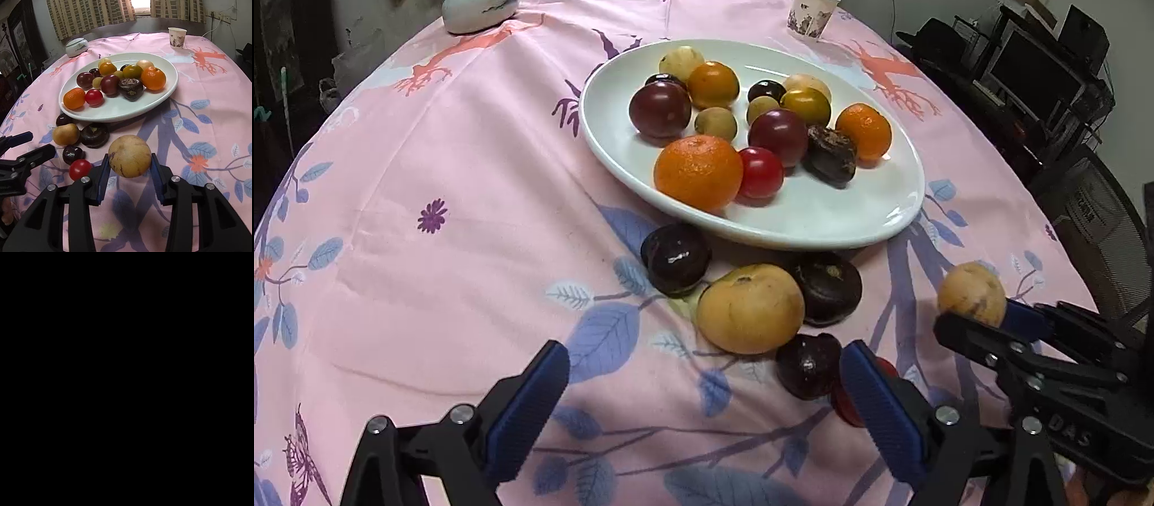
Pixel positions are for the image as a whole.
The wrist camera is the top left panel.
The estimated width of the speckled tan fruit @ (x=129, y=156) is 38 millimeters.
The depth of the white plate @ (x=157, y=101) is 160 millimeters.
As the crow flies, the speckled tan fruit @ (x=129, y=156) to the white plate @ (x=157, y=101) is 94 millimeters.
Between the tablecloth @ (x=219, y=108) and the speckled tan fruit @ (x=129, y=156), the one more in the foreground is the speckled tan fruit.
